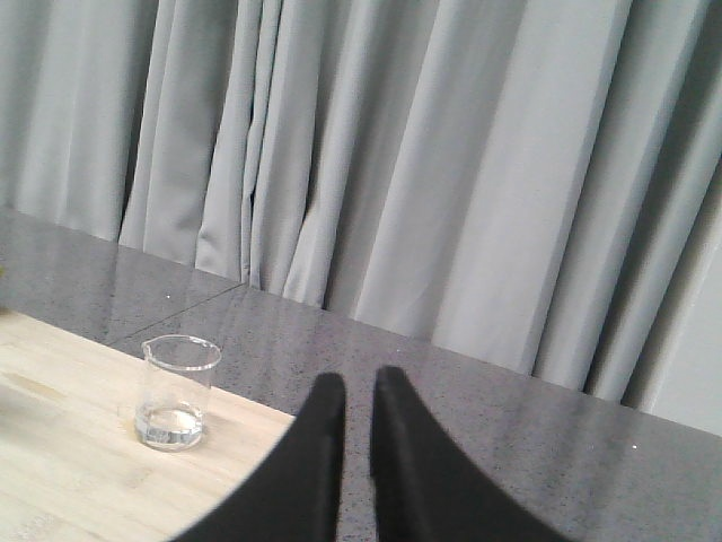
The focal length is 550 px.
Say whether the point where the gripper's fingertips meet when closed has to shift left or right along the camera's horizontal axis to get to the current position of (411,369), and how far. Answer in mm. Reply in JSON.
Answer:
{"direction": "right", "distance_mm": 53}

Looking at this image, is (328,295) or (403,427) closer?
(403,427)

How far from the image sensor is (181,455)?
35.6cm

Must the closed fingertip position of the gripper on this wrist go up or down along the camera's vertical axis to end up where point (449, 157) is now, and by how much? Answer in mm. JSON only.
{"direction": "up", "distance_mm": 163}

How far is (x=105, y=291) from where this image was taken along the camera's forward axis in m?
0.64

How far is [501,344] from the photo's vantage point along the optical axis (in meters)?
0.73

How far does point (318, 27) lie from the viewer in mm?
728

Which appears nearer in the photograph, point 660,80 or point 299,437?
point 299,437

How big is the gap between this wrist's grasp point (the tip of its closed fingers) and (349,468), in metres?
0.33

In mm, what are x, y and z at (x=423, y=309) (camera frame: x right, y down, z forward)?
(81, 70, 761)

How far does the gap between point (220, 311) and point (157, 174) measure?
0.815 feet

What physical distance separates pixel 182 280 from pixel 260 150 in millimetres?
203

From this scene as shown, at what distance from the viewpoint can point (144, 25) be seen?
78.6 cm

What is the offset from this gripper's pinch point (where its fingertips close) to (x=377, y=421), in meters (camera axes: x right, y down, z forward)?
(0.002, -0.002, -0.014)

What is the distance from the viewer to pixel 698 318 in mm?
672

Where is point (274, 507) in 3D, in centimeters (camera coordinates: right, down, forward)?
(-1.1, 3.0, 6.8)

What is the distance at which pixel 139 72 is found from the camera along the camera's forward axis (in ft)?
2.62

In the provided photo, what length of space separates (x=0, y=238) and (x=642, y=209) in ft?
2.67

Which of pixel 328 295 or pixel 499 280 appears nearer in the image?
pixel 499 280

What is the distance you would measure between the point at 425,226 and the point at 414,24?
25.9cm

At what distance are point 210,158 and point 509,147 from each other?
42.2 centimetres

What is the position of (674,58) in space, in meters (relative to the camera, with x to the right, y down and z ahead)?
(0.348, -0.226, 0.627)

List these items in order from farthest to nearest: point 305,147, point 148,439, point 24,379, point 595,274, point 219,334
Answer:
point 305,147 > point 595,274 > point 219,334 > point 24,379 > point 148,439

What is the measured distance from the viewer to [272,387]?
51.3cm

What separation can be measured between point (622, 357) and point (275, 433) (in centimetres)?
49.1

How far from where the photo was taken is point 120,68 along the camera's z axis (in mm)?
783

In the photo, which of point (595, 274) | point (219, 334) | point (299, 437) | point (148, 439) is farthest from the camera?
point (595, 274)
